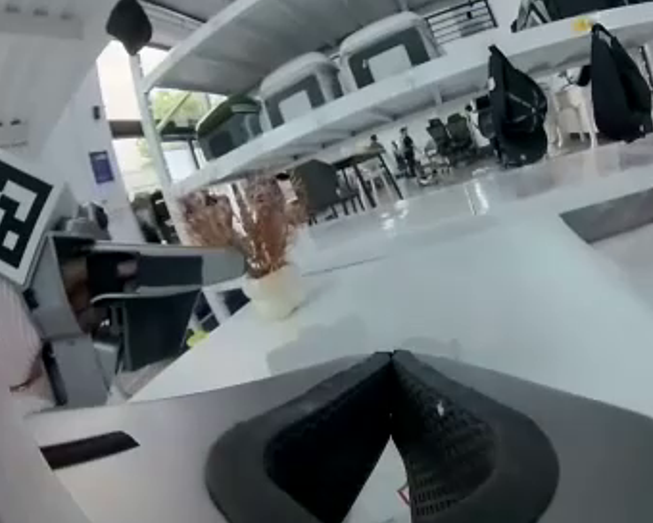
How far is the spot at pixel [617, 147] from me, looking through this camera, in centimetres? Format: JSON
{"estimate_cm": 71.5}
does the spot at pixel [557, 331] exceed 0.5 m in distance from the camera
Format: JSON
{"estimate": false}
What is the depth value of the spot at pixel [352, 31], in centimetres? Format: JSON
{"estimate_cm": 103.1}
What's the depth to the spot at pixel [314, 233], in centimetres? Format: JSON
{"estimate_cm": 129.6}
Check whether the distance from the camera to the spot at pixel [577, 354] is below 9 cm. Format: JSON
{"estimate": false}
